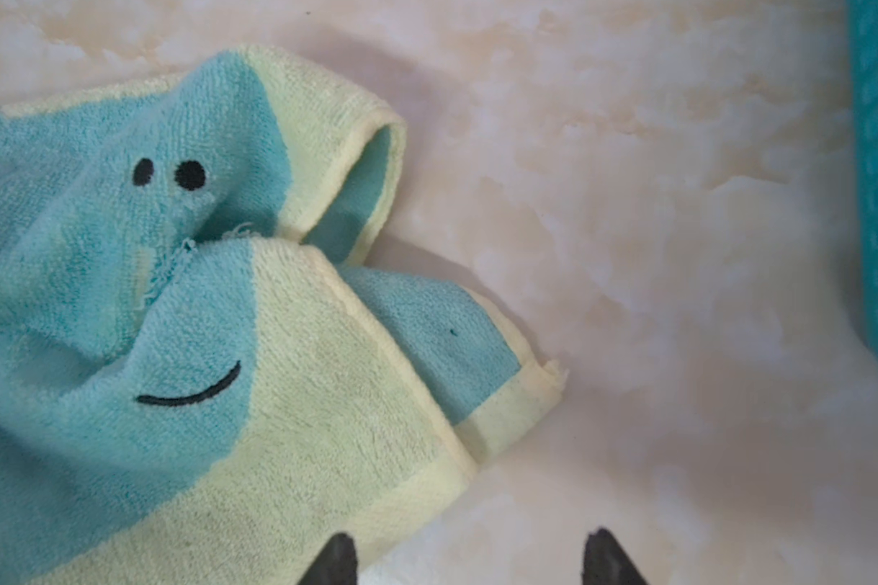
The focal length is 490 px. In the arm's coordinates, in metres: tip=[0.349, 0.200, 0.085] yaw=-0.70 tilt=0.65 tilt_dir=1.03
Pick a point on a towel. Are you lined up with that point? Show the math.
Towel: pixel (135, 386)
Going straight down, the gripper lands at: (484, 481)
Gap right in the image ≈ -0.099 m
Gap up in the image ≈ 0.030 m
Image right, in the arm's axes = (cos(yaw), sin(yaw)) = (cos(-0.70), sin(-0.70)) = (0.765, -0.644)
Image up, in the arm's axes = (-sin(yaw), cos(yaw)) = (0.644, 0.765)
Move = gap right × image right + gap up × image up = -0.099 × (0.765, -0.644) + 0.030 × (0.644, 0.765) = (-0.056, 0.087) m
Target = tip + move = (0.349, 0.200) + (-0.056, 0.087) = (0.293, 0.287) m
Distance to move = √((-0.056)² + 0.087²) = 0.103 m
Lined up (within 0.02 m)? 0.103 ≥ 0.02, so no
